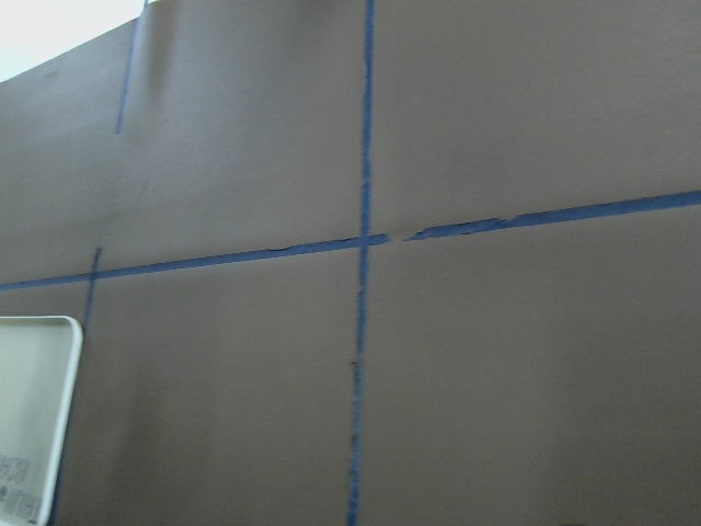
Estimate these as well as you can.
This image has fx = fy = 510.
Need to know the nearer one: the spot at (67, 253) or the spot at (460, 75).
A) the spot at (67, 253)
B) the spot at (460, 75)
B) the spot at (460, 75)
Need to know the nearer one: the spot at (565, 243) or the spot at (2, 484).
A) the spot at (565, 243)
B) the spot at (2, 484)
A) the spot at (565, 243)
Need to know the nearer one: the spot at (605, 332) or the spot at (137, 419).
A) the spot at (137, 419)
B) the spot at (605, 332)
B) the spot at (605, 332)
